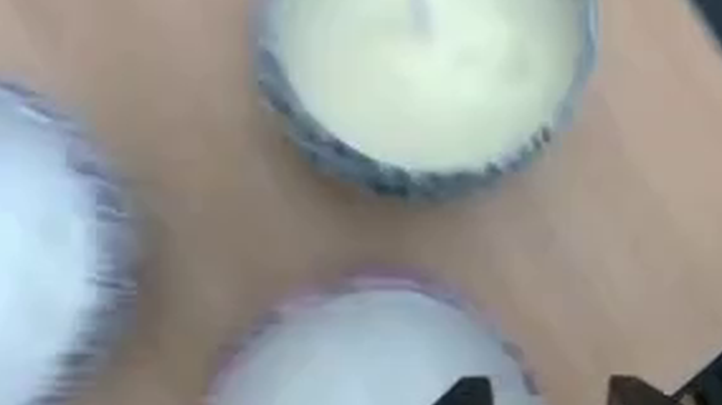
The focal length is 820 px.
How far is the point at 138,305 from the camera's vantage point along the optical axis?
0.166m

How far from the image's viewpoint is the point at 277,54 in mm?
140

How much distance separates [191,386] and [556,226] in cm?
8.3

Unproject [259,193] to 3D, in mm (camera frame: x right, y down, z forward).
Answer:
(-20, -1, 169)

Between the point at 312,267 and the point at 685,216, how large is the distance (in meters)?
0.083

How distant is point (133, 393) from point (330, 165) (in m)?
0.062

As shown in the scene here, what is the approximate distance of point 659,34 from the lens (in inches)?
7.05

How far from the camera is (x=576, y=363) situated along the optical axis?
17.3 cm

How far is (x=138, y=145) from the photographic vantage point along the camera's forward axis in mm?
167

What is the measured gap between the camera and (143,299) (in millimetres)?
166

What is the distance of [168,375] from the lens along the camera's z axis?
16.5 centimetres

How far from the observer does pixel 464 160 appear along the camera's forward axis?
138 millimetres

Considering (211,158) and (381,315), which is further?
(211,158)

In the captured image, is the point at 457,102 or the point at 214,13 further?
the point at 214,13

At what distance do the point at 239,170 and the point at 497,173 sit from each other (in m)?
0.057

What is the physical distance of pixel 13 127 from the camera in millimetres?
131

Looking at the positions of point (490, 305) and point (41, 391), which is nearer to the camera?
point (41, 391)

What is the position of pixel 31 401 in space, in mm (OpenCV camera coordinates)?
(-49, 30, 128)

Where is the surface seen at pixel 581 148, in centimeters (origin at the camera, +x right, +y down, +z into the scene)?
(4.8, -1.2, 17.6)

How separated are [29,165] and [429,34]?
66 mm

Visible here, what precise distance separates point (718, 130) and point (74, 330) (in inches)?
5.46
